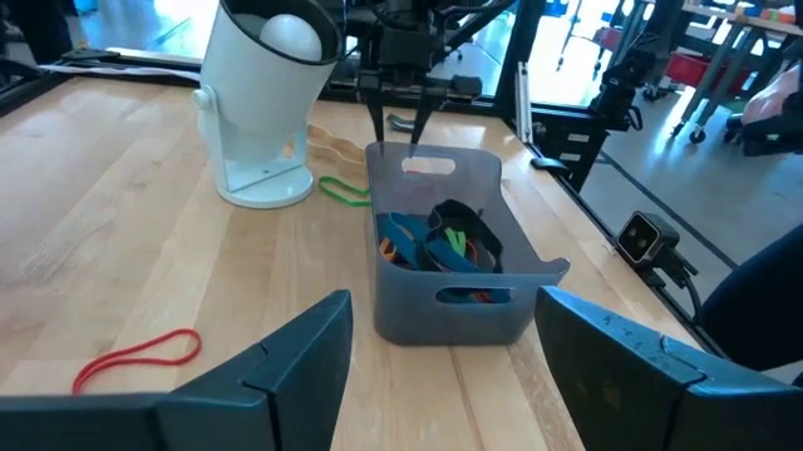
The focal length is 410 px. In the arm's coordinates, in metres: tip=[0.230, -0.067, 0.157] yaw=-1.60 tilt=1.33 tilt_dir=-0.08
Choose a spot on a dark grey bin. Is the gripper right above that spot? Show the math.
Dark grey bin: at (417, 320)
Where the gripper would land: below the image
Error right in the image ≈ 0.023 m
Error up in the image ≈ 0.127 m
Image right, in the arm's axes = (cos(yaw), sin(yaw)) = (cos(-1.60), sin(-1.60)) = (-0.029, -1.000)
Image up, in the arm's axes = (-sin(yaw), cos(yaw)) = (1.000, -0.029)
Move = error right * image right + error up * image up = 0.023 * (-0.029, -1.000) + 0.127 * (1.000, -0.029) = (0.126, -0.027) m
Goal = tip + move = (0.230, -0.067) + (0.126, -0.027) = (0.356, -0.094) m
Length of the move = sqrt(0.126^2 + (-0.027)^2) = 0.129 m
Lined up (within 0.02 m)? 0.129 >= 0.02, so no
